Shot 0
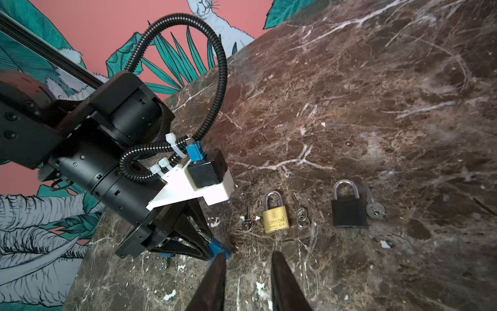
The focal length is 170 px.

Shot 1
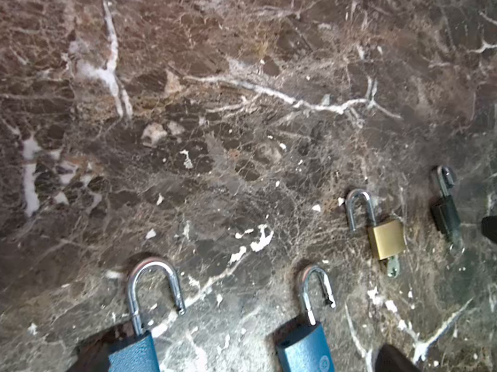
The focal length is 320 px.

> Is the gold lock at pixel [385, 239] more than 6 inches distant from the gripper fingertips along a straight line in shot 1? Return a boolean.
true
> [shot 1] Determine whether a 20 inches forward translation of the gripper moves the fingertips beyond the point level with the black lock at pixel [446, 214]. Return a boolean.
true
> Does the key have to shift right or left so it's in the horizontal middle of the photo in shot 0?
left
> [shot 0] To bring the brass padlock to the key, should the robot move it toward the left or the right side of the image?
right
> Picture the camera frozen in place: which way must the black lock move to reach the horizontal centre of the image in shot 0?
left
